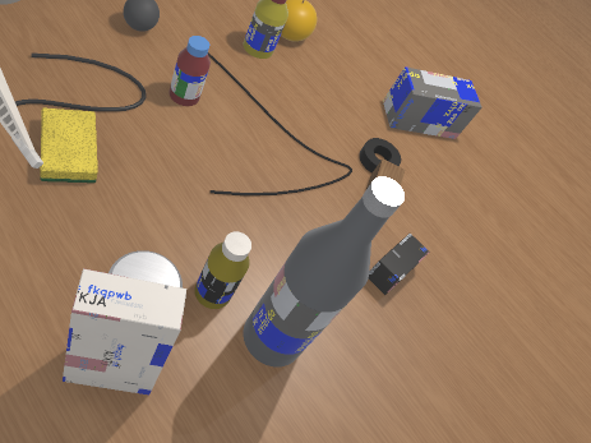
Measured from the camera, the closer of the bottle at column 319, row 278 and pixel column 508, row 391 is the bottle at column 319, row 278.
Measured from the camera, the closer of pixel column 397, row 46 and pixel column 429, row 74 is pixel column 429, row 74.
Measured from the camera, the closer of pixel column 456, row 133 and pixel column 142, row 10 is pixel column 142, row 10.
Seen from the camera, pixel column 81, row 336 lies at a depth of 522 millimetres.
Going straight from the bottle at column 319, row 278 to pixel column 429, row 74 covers 576 millimetres.
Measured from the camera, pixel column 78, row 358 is 562 millimetres away.
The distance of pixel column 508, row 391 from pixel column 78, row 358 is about 549 millimetres.
